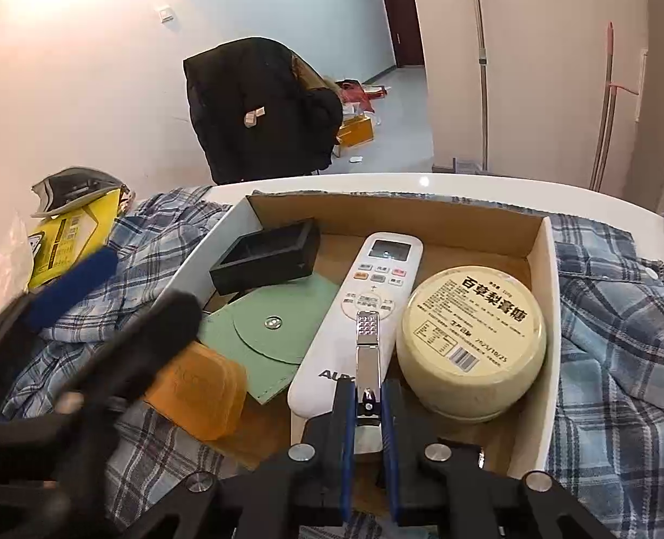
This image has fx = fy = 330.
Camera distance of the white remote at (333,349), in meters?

Maybe 0.159 meters.

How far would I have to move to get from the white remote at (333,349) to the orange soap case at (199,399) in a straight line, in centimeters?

~7.2 centimeters

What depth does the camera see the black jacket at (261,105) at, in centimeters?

120.7 centimeters or so.

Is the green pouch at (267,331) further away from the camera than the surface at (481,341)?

Yes.

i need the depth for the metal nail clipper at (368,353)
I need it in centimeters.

That's 13.6 centimeters.

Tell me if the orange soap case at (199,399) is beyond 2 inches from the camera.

Yes.

